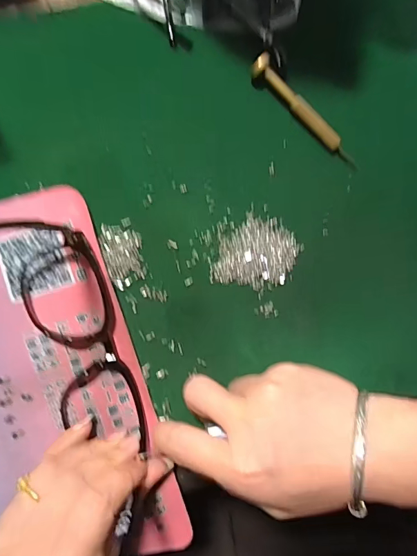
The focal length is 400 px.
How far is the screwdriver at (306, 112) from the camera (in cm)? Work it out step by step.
Edges: (258, 55), (354, 168)
Physical size across the view: about 9.9 cm
Apparent size = sqrt((354 - 258)^2 + (168 - 55)^2) = 148 px
Depth = focal length * physical size / apparent size = 400 * 9.9 / 148 = 26.8 cm
